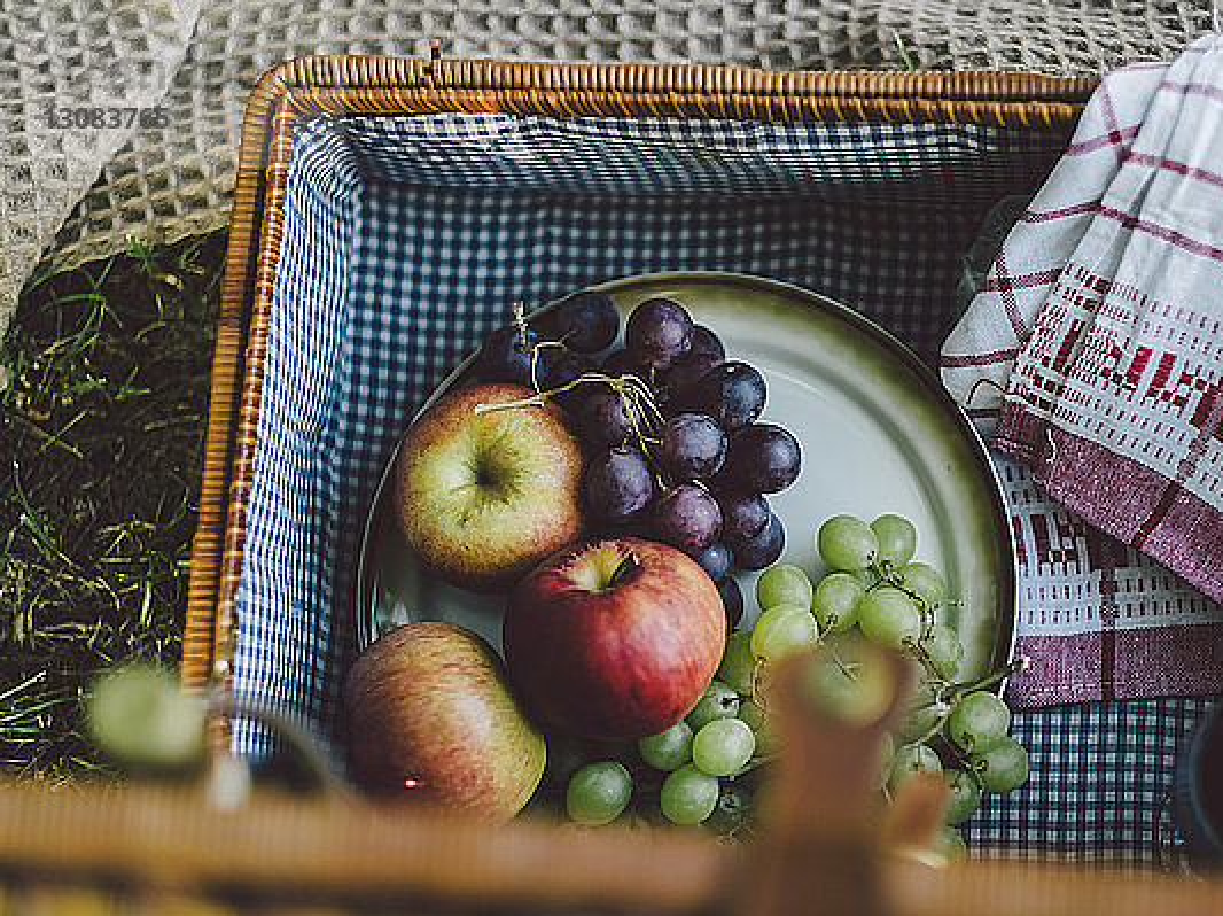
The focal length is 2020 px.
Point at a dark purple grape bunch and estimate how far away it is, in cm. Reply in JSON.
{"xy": [675, 437], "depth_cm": 69.6}
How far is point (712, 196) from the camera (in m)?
0.812
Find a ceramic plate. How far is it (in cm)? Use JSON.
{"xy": [843, 462], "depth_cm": 76.5}
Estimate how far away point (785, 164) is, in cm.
77.3
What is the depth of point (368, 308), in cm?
81.7
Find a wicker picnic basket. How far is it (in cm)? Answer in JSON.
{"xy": [499, 95], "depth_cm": 74.2}
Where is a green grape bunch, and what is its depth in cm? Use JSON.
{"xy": [836, 689], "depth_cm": 66.3}
